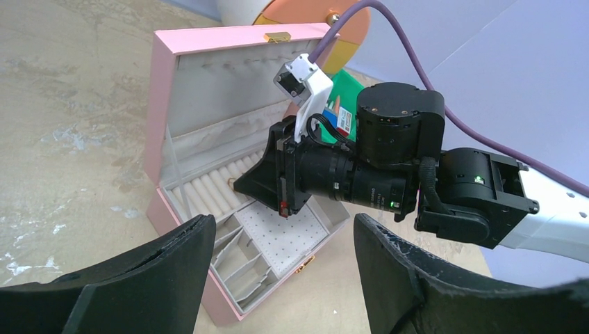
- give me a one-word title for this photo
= robotics
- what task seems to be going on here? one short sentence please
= a robot arm seems to be reaching into an open case to handle something inside.
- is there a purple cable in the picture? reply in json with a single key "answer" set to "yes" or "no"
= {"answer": "yes"}
- What's the camera depth reading for the spot at pixel (510, 184)? I need it in millimetres.
= 253
